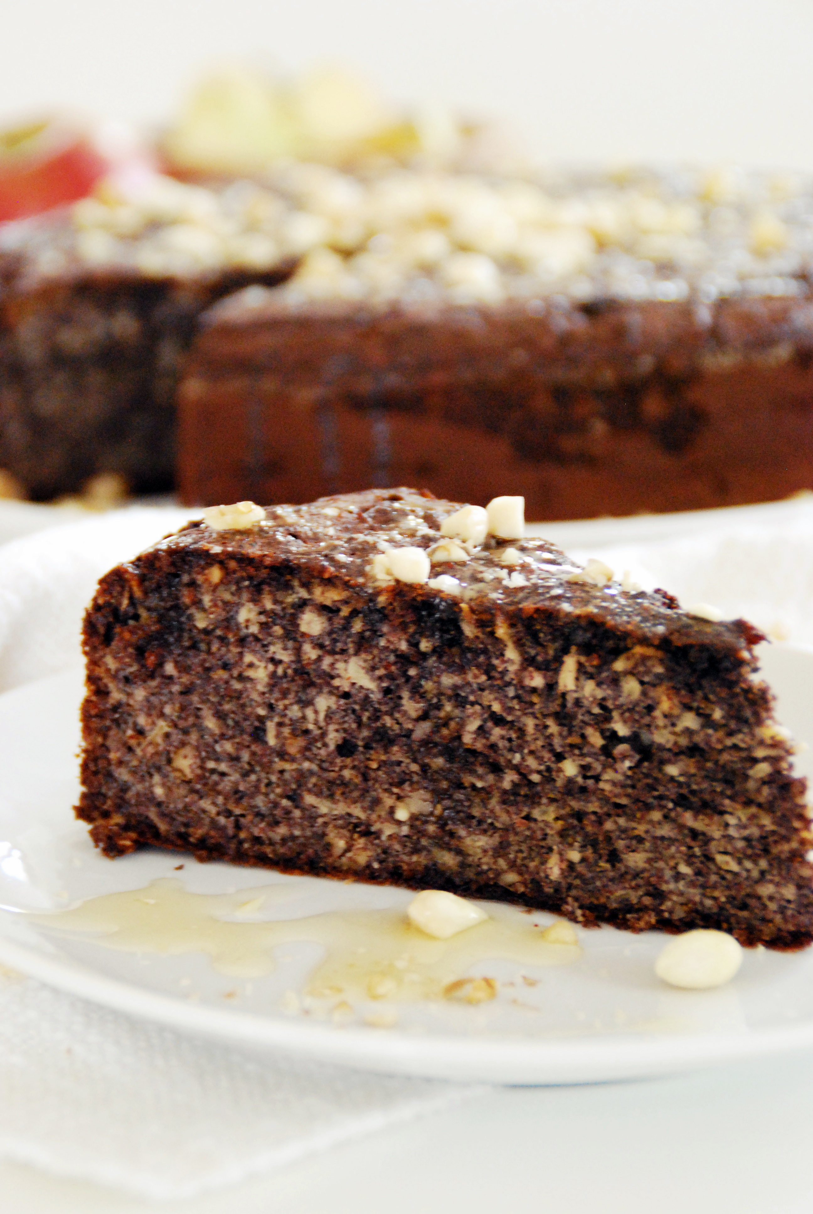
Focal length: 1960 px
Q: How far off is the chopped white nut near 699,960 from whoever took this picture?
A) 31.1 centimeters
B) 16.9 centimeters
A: A
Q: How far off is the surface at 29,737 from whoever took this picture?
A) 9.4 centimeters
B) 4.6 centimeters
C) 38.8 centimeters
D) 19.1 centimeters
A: C
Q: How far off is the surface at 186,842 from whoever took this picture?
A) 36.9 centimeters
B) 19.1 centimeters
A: A
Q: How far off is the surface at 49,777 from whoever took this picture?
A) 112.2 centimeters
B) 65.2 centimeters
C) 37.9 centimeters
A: C
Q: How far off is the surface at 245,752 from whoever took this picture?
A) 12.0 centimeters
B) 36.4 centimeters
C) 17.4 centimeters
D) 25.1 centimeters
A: B
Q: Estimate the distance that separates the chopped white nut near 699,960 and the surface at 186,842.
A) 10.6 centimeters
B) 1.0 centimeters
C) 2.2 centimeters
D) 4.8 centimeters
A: A
